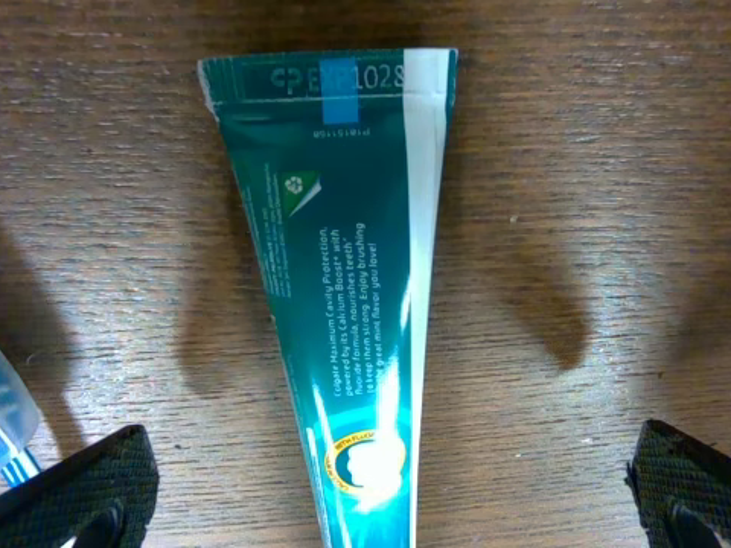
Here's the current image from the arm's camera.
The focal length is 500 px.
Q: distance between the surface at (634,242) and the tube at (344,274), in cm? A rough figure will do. roughly 6 centimeters
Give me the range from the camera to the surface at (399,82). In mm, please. roughly 68 millimeters
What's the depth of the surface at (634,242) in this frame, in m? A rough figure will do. roughly 0.09 meters
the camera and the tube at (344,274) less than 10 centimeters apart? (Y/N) Y
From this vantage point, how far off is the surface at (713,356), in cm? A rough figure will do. roughly 10 centimeters
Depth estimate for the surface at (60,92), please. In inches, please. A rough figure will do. roughly 3 inches
